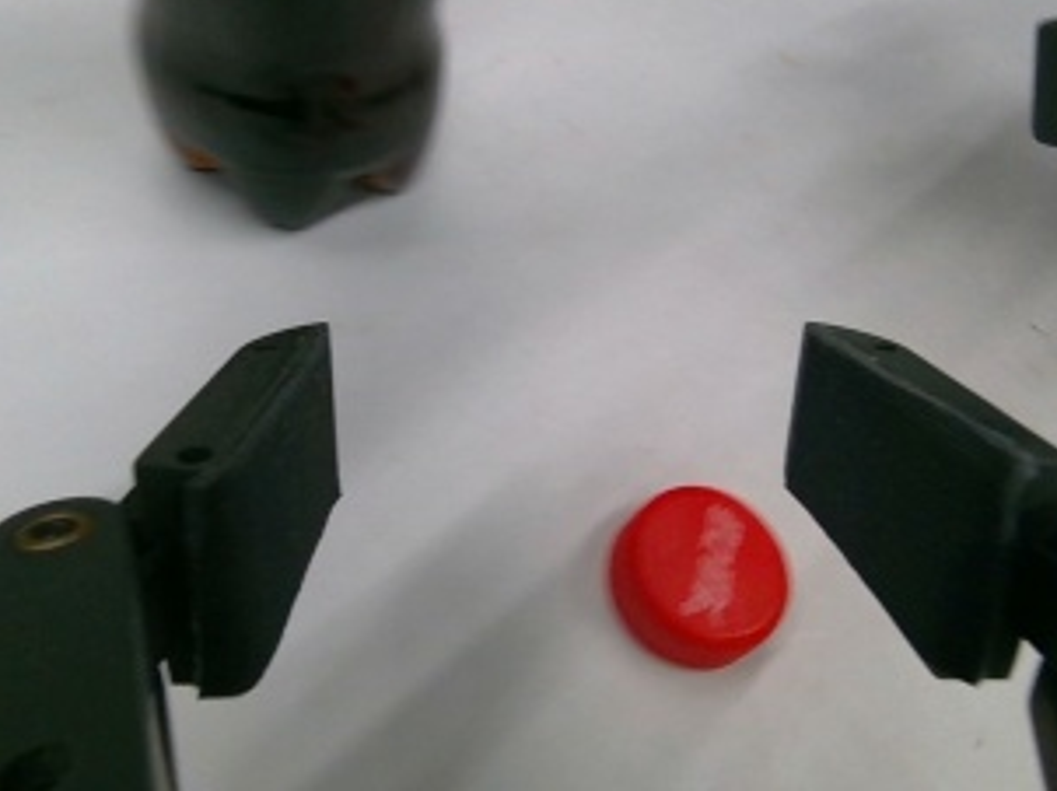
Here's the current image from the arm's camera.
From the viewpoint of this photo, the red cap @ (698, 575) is 5.0 in away.
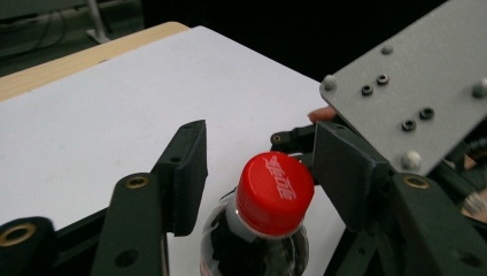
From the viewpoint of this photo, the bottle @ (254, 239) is 4.4 in away.
